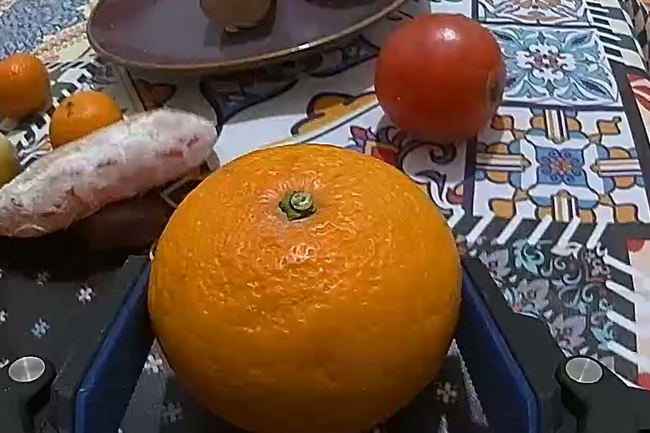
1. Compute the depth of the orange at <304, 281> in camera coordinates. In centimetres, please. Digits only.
8.5
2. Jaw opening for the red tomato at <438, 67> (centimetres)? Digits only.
4.6
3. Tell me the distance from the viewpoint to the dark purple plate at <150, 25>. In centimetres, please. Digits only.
28.5
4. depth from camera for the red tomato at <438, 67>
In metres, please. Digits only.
0.168
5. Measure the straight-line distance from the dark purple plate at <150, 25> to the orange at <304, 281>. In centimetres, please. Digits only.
23.6
